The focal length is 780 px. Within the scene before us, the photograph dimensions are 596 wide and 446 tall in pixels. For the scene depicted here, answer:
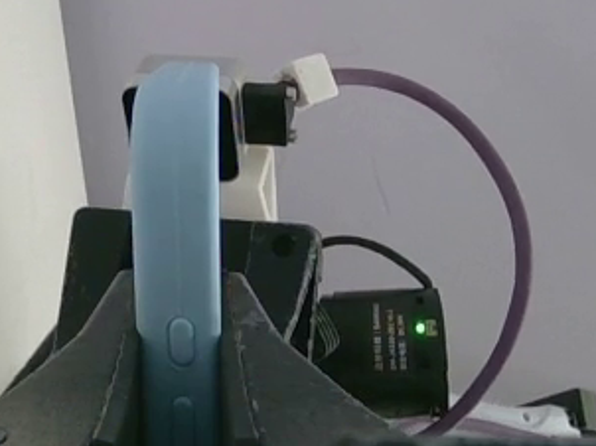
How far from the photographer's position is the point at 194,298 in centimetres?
10.3

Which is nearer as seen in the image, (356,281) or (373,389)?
(373,389)

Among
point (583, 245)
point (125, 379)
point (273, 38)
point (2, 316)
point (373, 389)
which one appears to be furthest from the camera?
point (583, 245)

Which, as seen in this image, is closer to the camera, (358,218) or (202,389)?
(202,389)

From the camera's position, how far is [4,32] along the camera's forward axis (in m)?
0.595

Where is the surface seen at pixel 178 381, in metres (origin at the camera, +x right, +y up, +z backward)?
(-0.016, -0.021, -0.103)

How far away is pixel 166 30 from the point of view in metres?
0.784

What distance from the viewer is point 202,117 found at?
0.339 ft

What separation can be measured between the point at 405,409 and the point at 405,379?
0.049 ft

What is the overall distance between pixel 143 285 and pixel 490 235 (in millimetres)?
772

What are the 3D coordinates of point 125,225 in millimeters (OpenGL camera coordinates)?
(-60, -1, -265)

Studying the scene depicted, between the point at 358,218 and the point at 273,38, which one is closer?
the point at 273,38

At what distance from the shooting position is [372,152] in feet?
2.686

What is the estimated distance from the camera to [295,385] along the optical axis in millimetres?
91

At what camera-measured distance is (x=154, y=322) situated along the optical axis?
10.2 cm

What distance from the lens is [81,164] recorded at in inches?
30.25

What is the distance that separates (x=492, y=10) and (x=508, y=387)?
0.411 m

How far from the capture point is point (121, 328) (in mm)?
109

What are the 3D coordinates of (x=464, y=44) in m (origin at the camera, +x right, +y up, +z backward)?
(0.160, 0.175, -0.777)

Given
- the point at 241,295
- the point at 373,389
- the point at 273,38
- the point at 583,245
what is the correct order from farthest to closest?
the point at 583,245, the point at 273,38, the point at 373,389, the point at 241,295

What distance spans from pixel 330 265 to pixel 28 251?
0.353m

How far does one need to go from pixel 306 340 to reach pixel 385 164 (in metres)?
0.575
